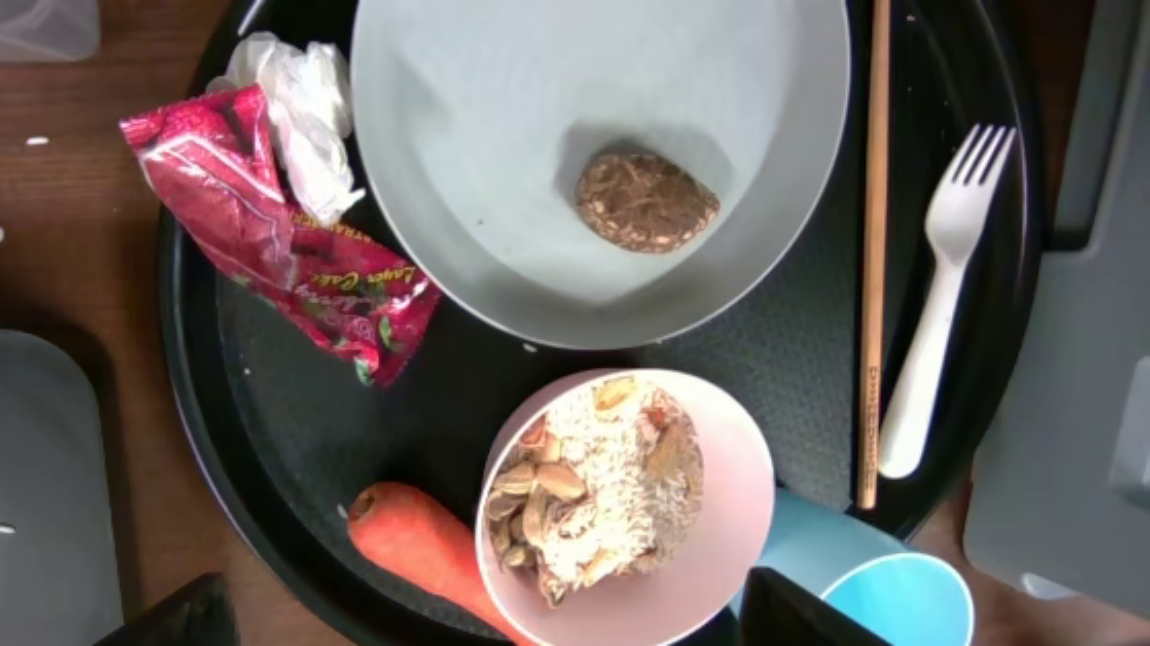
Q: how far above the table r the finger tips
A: 18.3 centimeters.
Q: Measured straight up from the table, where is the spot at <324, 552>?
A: 0.0 centimeters.
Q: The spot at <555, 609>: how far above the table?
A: 3.4 centimeters.
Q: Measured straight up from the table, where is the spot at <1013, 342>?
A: 2.0 centimeters.
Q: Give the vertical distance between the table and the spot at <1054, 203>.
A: 1.8 centimeters.
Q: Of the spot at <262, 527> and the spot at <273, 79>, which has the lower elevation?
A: The spot at <262, 527>.
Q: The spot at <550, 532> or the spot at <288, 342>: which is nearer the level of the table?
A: The spot at <288, 342>.
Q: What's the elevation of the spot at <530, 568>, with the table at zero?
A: 2.3 centimeters.
